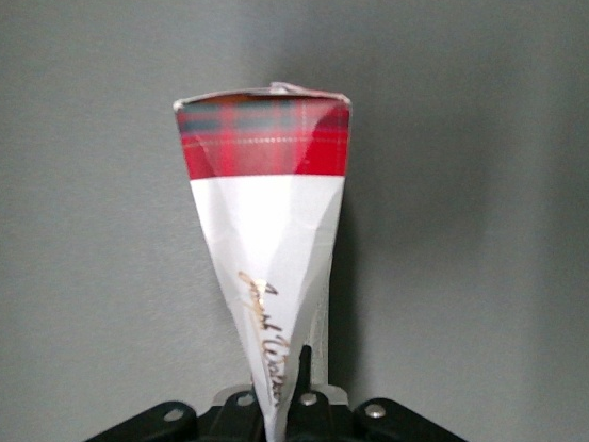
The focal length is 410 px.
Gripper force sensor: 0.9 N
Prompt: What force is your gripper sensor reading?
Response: My gripper force sensor is reading 0.9 N.

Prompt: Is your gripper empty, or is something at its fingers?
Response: Something is at its fingers

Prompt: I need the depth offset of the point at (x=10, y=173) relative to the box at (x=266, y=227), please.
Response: 10.8 cm

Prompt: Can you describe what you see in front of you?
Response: I see a white, tapered package with a red and dark plaid band around its wide top end and gold-brown script lettering near its narrow bottom end. It is at the black fingers of my gripper, against a plain grey background with a shadow to its right.

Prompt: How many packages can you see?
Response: One

